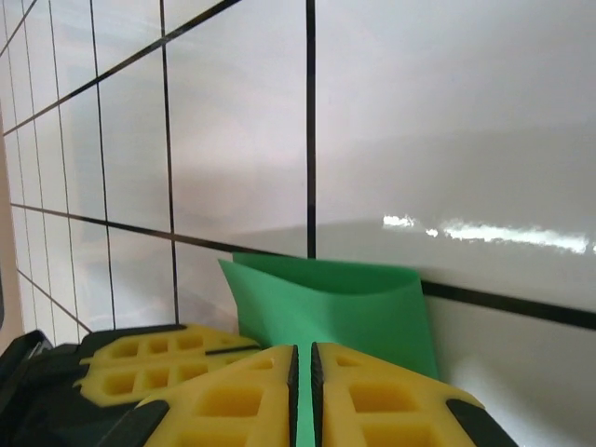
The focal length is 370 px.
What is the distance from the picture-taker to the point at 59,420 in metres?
0.11

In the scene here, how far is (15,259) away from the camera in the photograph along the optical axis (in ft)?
1.86

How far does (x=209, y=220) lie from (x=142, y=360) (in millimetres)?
65

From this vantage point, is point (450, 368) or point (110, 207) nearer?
point (450, 368)

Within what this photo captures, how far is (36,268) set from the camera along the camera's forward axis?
45.9cm

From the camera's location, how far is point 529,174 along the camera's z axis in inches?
3.14

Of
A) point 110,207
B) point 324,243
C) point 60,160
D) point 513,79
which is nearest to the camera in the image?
point 513,79

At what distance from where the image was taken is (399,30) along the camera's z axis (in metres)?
0.10

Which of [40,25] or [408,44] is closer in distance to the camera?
[408,44]

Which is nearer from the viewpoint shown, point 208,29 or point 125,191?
point 208,29

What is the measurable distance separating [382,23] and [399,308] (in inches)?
3.07

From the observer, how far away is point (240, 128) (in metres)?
0.15

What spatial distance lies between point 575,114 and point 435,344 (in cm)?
6.3

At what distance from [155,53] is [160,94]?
0.071 feet

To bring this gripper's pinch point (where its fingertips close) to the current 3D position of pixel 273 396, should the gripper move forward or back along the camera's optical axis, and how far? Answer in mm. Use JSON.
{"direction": "back", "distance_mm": 28}

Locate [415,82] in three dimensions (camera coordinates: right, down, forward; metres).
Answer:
(0.031, -0.038, 0.095)

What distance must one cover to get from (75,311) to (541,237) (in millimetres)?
386

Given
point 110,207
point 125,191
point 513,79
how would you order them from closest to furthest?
point 513,79 → point 125,191 → point 110,207

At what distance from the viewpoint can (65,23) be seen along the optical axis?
289 mm

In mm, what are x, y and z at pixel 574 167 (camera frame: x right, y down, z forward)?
(56, -12, 74)

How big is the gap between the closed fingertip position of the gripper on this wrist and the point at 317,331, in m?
0.03

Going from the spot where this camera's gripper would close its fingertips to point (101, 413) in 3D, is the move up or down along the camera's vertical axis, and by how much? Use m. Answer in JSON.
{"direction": "down", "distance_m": 0.021}

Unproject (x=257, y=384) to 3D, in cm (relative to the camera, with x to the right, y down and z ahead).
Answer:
(-0.8, 3.0, 6.9)

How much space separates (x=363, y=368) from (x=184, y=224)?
0.443 feet

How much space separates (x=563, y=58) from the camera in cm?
7.4

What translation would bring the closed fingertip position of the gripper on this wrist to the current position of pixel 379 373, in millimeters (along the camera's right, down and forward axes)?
(14, -6, -21)

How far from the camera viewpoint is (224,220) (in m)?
0.16
